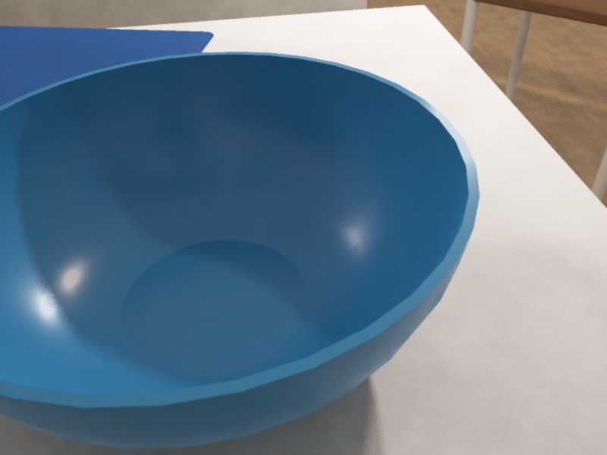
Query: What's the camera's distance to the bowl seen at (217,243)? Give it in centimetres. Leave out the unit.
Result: 24.1
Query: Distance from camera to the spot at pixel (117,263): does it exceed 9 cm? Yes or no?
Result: Yes.
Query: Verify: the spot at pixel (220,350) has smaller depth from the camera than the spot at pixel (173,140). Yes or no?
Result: Yes.
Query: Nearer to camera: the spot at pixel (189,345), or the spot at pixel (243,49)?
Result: spot at pixel (189,345)
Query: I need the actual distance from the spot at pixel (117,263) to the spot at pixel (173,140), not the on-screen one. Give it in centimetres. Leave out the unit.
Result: 6.0
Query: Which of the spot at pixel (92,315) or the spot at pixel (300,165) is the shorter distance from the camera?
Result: spot at pixel (92,315)
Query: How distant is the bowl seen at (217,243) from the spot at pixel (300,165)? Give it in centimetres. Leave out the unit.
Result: 4.9
